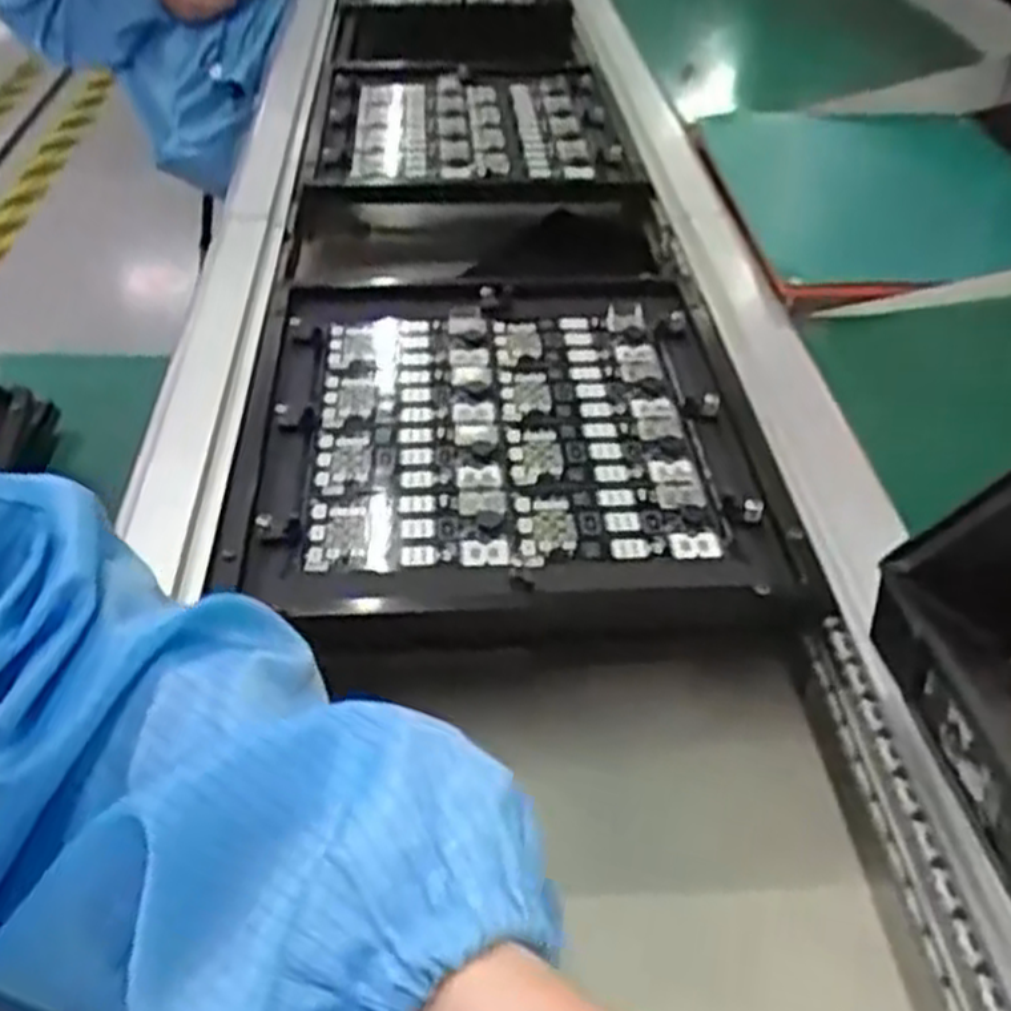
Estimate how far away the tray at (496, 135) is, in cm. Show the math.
Edges: (321, 128), (617, 126)
Actual size ~ 26.0 cm
Size in the image = sqrt((617 - 321)**2 + (128 - 126)**2) = 296 px
Focal length ~ 1020 px
Depth = focal length * actual size / size in the image = 1020 * 26.0 / 296 = 89.6 cm
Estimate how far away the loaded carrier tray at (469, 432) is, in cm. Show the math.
Edges: (207, 578), (801, 571)
Actual size ~ 32.2 cm
Size in the image = sqrt((801 - 207)**2 + (578 - 571)**2) = 594 px
Depth = focal length * actual size / size in the image = 1020 * 32.2 / 594 = 55.3 cm
